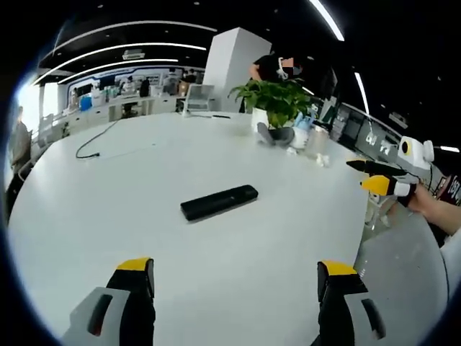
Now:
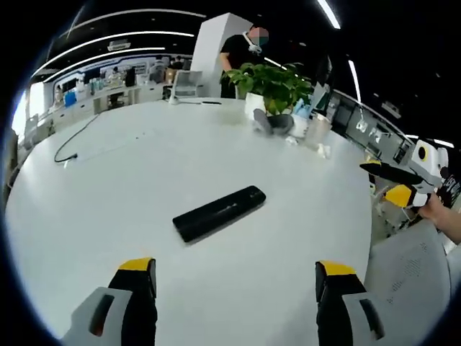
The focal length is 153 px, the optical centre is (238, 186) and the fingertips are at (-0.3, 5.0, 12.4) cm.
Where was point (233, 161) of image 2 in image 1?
[235, 166]
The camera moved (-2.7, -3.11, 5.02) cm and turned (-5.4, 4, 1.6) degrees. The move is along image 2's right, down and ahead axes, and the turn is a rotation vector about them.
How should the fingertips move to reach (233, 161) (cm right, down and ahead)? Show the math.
In image 1: (235, 166)
Lens distortion: too large to triangulate
Depth: about 34.1 cm
Right of the camera: about -1.3 cm
Down from the camera: about -5.6 cm
Offset = (right, down, depth) - fingertips = (-1.3, -5.6, 34.1) - (-0.3, 5.0, 12.4) = (-1.0, -10.6, 21.7) cm
If I closed now, would that point be between the fingertips? no
